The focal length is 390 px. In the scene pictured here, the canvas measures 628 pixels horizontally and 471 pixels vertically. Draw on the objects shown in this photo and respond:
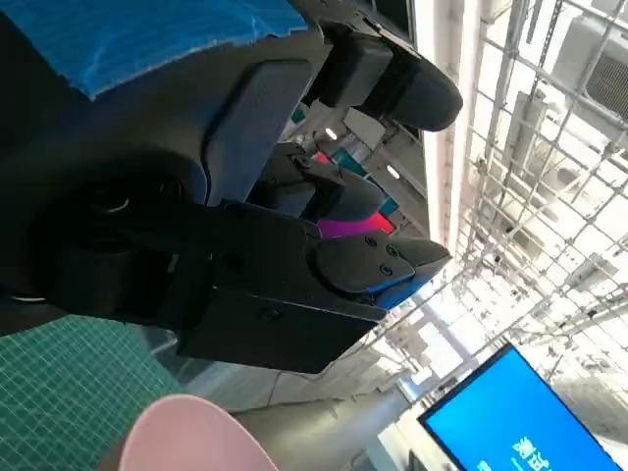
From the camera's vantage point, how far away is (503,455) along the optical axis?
1.01 metres

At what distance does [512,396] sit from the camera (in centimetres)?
104.8

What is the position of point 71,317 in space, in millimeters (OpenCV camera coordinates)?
(-245, 80, 387)

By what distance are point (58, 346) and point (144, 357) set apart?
0.396 feet

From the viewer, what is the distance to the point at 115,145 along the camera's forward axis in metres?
0.06

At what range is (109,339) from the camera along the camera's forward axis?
0.42 meters

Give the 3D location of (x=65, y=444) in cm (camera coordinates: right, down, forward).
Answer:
(-18.6, 15.5, 28.6)

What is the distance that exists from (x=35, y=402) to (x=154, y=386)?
151 millimetres

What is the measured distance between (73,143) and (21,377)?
0.33 meters

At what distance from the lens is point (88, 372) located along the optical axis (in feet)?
1.17

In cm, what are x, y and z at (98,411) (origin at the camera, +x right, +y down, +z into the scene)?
(-18.9, 15.3, 33.6)

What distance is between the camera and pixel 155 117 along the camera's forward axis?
0.06 metres

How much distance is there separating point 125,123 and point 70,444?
0.33 metres

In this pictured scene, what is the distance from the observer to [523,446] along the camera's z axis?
1.01m

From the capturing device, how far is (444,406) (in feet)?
3.47

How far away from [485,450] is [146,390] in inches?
38.04

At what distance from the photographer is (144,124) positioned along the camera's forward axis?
59 mm
